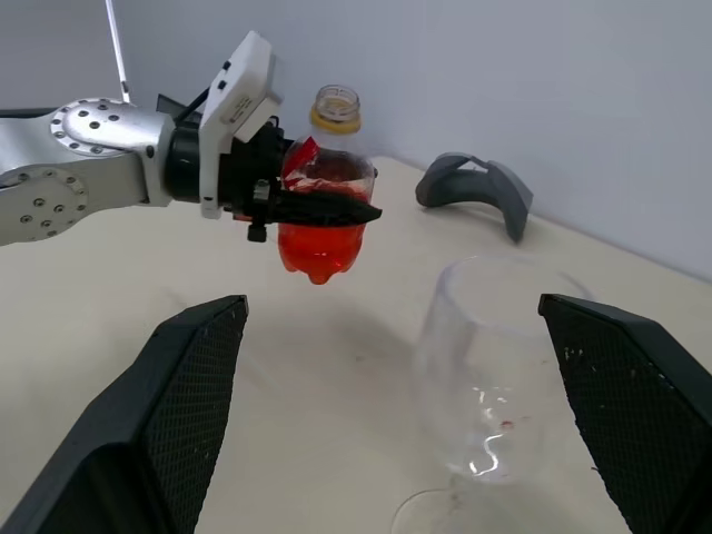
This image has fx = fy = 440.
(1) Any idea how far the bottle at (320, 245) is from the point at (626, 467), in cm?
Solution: Roughly 26.1 cm
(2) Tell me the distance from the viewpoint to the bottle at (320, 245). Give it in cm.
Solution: Roughly 31.9 cm
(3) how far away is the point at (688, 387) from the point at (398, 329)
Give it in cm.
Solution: Roughly 36.7 cm
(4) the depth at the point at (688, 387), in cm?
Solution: Roughly 6.3 cm
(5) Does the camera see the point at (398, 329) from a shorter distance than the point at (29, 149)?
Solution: No
